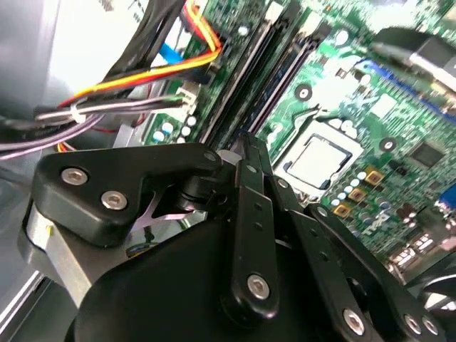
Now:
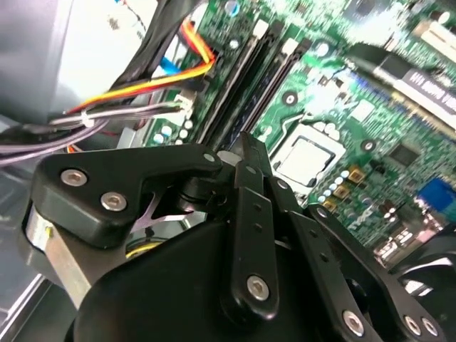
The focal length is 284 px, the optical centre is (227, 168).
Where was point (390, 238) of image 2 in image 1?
[408, 244]
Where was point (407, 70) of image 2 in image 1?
[451, 57]
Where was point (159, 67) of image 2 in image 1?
[159, 55]
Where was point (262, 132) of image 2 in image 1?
[272, 130]
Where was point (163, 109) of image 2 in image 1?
[163, 103]
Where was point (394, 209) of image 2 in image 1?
[414, 213]
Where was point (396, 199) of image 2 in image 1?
[416, 203]
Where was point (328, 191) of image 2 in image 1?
[343, 194]
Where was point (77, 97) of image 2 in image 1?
[69, 89]
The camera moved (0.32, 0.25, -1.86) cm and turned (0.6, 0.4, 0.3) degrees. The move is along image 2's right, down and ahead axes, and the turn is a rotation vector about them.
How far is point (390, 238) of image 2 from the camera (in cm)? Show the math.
Same point in image 1: (408, 244)
Lens distortion: small
Corrected for the turn = (408, 244) rotated by (-0.6, -0.4, -0.3) degrees = (406, 246)
Disparity in x = 406 - 390 = 16 px
Pixels from centre = 406 - 227 = 179 px
Depth = (focal length × move right - pixels from centre × move ahead) / disparity = (284 × 0.32 - 179 × (-1.86)) / 16 = (90.88 - (-332.94)) / 16 = 423.82 / 16 = 26.5 cm
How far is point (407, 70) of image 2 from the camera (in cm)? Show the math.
Same point in image 1: (451, 57)
Lens distortion: small
Corrected for the turn = (451, 57) rotated by (-0.6, -0.4, -0.3) degrees = (446, 60)
Disparity in x = 446 - 407 = 39 px
Pixels from centre = 446 - 227 = 219 px
Depth = (focal length × move right - pixels from centre × move ahead) / disparity = (284 × 0.32 - 219 × (-1.86)) / 39 = (90.88 - (-407.34)) / 39 = 498.22 / 39 = 12.8 cm
